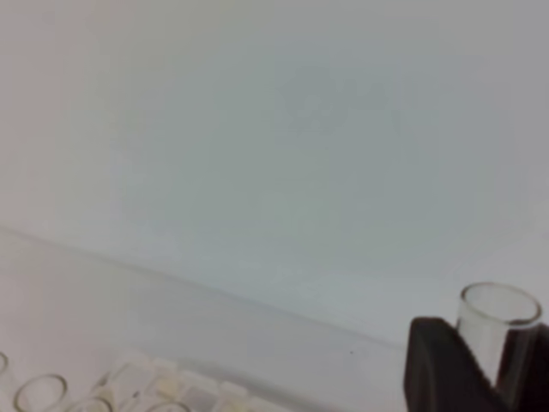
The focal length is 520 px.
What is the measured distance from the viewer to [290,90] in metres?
0.35

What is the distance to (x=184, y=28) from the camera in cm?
35.0

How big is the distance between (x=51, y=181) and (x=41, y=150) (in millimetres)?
28

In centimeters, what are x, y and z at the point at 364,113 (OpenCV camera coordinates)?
(6.4, -6.9, 33.7)

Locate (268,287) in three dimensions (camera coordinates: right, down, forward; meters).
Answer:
(0.003, 0.055, 0.432)

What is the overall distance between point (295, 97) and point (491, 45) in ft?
0.39

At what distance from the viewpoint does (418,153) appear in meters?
0.34

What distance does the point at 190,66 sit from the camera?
36.3 centimetres

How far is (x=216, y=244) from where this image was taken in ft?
1.41

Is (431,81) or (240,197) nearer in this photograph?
(431,81)

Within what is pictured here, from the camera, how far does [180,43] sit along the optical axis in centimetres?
35.6

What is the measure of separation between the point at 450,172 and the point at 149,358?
245mm

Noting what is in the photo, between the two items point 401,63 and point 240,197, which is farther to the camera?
point 240,197

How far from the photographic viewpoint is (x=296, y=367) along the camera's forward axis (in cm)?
39.3

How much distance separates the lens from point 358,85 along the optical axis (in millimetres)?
329

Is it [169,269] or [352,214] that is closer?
[352,214]

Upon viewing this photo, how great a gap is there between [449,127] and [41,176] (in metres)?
0.34

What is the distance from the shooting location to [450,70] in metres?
0.31

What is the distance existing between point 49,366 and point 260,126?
0.22 metres

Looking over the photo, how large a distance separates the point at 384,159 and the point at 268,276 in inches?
5.56

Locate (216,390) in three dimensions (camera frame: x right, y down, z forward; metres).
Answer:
(-0.033, 0.115, 0.356)
